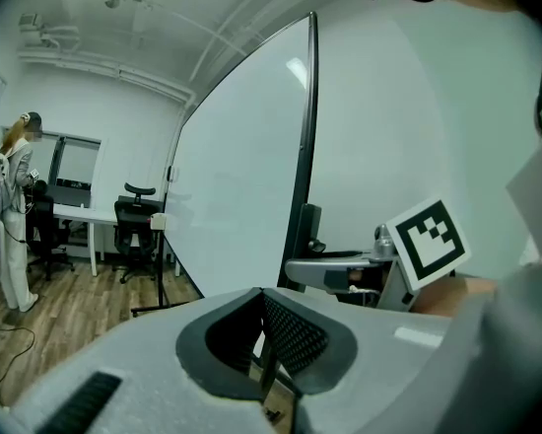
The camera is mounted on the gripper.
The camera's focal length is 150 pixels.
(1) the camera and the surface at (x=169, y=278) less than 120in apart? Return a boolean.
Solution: True
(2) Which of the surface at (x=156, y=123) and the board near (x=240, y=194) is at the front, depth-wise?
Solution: board near (x=240, y=194)
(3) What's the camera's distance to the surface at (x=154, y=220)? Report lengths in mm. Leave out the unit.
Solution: 859
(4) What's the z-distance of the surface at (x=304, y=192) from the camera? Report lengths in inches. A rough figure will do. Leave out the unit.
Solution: 8
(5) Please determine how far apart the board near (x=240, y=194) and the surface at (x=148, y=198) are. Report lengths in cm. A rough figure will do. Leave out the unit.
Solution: 248
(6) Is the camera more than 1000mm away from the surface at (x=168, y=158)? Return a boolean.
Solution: True
